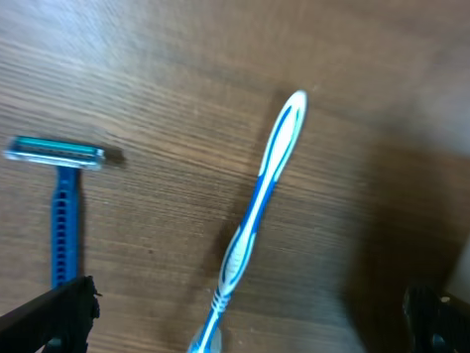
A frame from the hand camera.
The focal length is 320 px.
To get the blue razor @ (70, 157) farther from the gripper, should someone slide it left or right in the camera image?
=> Left
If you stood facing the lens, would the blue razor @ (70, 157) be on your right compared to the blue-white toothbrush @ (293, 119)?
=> Yes
